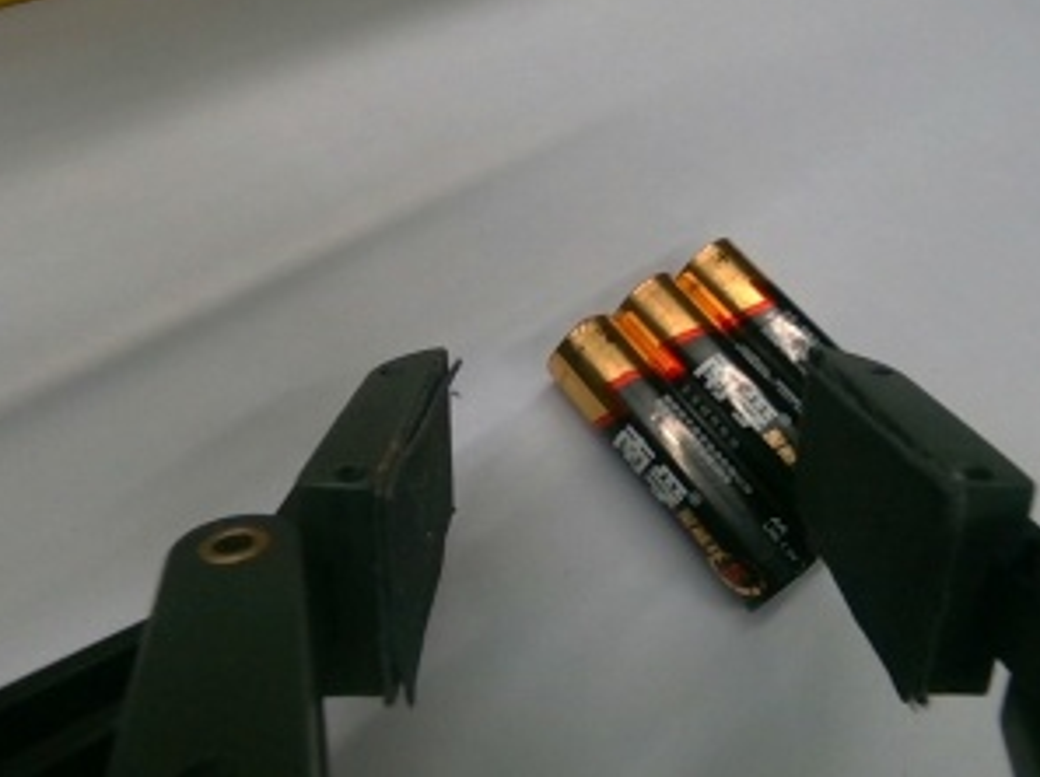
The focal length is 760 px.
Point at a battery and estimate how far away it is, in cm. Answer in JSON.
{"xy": [618, 393], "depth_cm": 12.0}
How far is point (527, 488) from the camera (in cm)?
12.0
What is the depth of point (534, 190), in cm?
15.2
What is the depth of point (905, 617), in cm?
7.5
